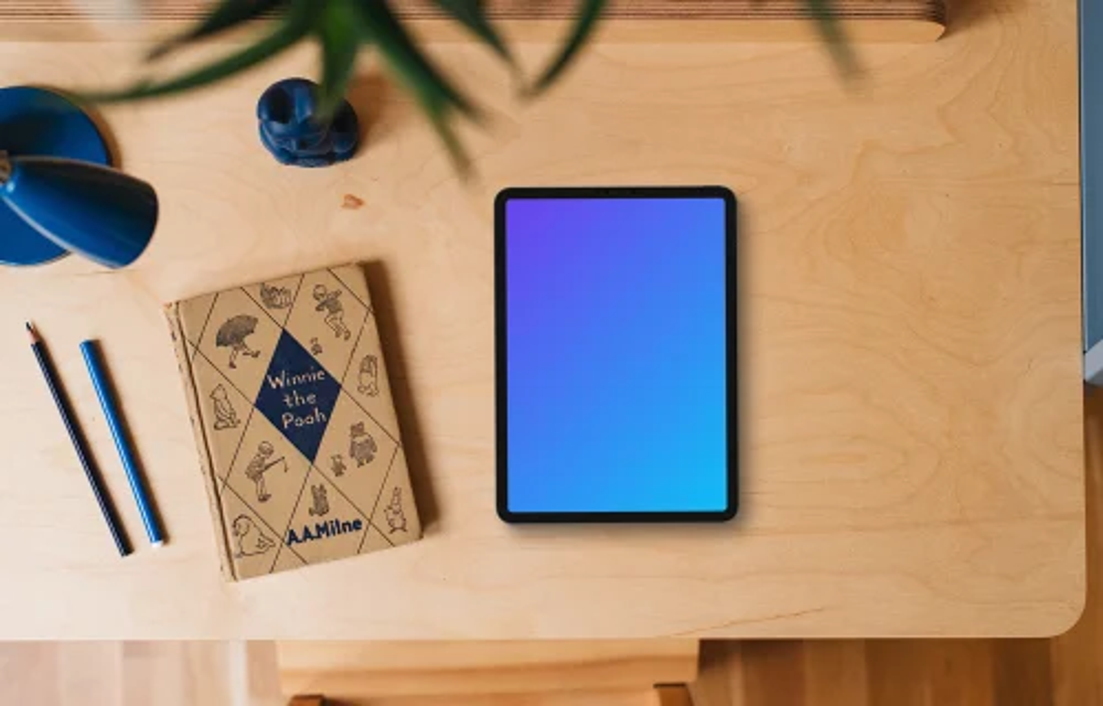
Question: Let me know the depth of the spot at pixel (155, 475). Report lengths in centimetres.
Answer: 127 cm

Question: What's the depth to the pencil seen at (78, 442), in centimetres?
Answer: 127 cm

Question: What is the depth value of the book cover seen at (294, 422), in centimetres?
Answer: 125 cm

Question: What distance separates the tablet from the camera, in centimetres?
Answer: 127 cm

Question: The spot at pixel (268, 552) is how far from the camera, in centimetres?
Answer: 125 cm

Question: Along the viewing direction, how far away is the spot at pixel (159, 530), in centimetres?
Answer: 127 cm

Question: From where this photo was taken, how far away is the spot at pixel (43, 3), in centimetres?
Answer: 122 cm

